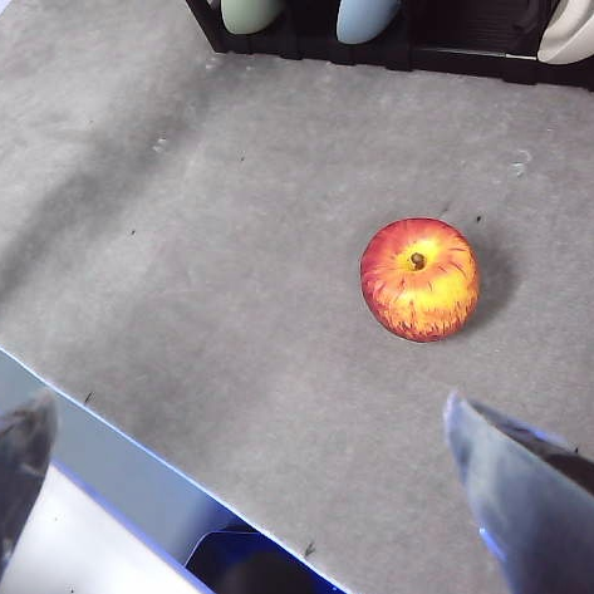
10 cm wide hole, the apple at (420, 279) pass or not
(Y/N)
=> Y
